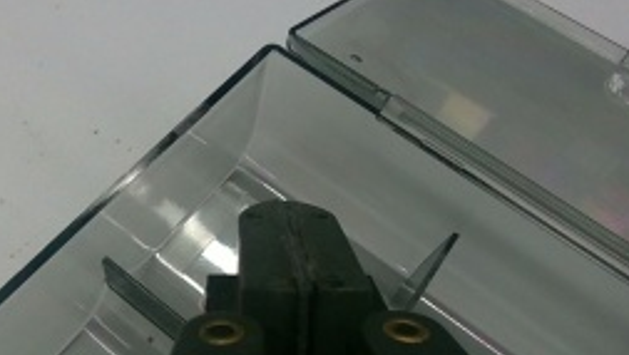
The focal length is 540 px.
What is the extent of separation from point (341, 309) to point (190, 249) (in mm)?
76

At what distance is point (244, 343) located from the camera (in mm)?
68

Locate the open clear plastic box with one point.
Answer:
[118,209]

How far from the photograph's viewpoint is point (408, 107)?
0.424 feet

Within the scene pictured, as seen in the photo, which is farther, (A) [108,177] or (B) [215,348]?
(A) [108,177]

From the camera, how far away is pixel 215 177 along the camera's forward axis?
14.9cm

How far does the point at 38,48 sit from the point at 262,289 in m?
0.140

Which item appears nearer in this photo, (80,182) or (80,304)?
(80,304)

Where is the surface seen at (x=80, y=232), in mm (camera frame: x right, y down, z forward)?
(-44, 10, 97)

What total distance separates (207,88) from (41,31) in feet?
0.200

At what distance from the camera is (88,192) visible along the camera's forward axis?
149mm

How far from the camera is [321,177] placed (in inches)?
6.48

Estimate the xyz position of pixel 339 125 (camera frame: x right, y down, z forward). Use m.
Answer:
(0.006, -0.013, 0.146)

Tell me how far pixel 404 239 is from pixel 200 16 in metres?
0.107

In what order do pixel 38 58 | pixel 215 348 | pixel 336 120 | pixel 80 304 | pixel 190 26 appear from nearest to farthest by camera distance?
pixel 215 348 < pixel 80 304 < pixel 336 120 < pixel 38 58 < pixel 190 26

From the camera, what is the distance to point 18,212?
140 mm

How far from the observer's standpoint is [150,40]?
0.184m

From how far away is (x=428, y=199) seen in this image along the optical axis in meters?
0.168
